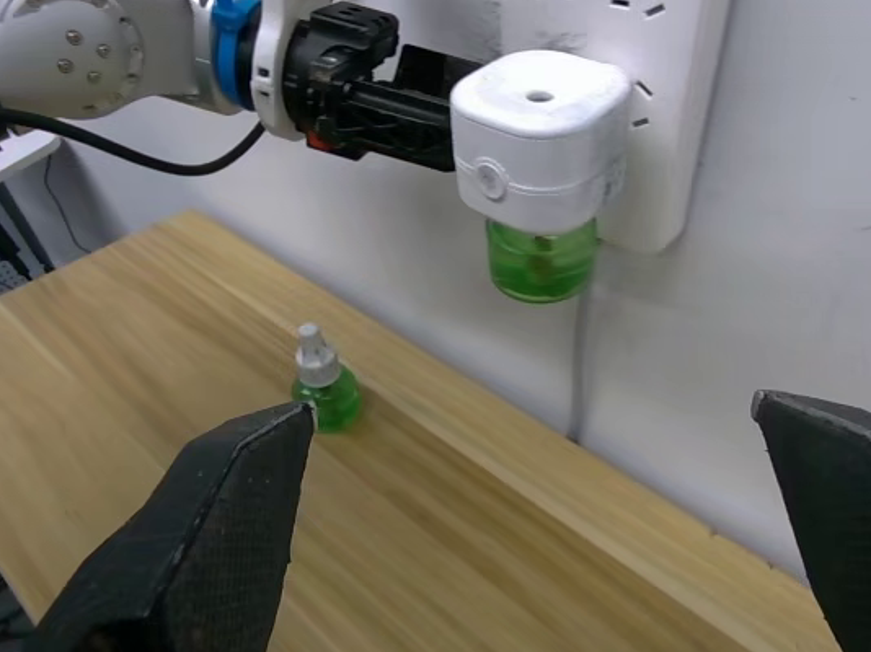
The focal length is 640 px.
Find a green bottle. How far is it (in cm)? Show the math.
Pixel: (539, 269)
Endpoints: (490, 261), (594, 261)
Size in pixels = 594 - 490 = 104 px
Real size: about 4.5 cm
Depth = focal length * real size / size in pixels = 640 * 4.5 / 104 = 27.7 cm
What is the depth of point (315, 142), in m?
0.279
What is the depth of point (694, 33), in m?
0.214
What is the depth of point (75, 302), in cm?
54.4
